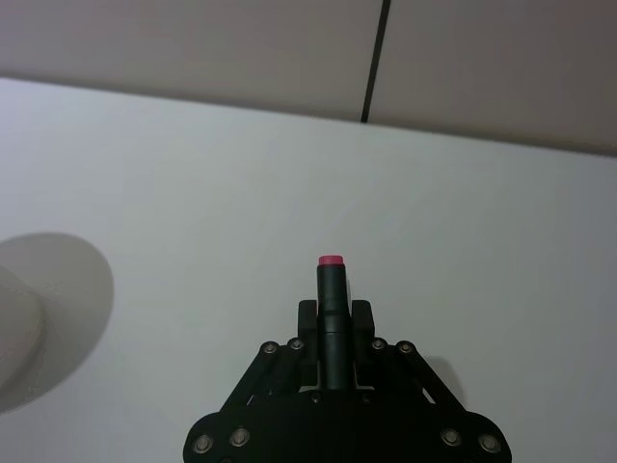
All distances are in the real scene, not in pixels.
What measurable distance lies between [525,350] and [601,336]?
4.3 cm

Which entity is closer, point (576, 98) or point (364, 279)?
point (364, 279)

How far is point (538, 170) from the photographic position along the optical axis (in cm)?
25.9

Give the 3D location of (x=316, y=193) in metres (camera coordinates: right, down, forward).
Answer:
(0.004, -0.024, 0.240)

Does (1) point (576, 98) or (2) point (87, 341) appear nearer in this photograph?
(2) point (87, 341)

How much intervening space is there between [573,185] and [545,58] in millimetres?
88

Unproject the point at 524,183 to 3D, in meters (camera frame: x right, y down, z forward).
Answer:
(0.144, -0.032, 0.252)

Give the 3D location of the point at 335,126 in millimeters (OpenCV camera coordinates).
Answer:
(19, -76, 275)

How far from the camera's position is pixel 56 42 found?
10.20 inches

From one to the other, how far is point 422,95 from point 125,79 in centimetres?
21.3

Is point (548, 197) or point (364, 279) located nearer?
point (364, 279)

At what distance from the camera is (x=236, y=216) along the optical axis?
229 millimetres

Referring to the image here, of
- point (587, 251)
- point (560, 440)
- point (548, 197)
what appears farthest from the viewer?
point (548, 197)

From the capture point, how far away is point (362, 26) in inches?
8.57

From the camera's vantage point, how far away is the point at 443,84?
0.788ft

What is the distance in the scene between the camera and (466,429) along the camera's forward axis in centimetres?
10.2

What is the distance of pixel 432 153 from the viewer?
263 mm

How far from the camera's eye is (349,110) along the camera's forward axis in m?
0.270

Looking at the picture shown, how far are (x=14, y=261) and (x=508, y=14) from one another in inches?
11.87

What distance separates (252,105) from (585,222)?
0.780 feet

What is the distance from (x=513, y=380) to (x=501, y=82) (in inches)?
6.82

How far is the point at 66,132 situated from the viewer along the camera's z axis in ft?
0.870

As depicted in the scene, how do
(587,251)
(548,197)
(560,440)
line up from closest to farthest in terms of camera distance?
1. (560,440)
2. (587,251)
3. (548,197)
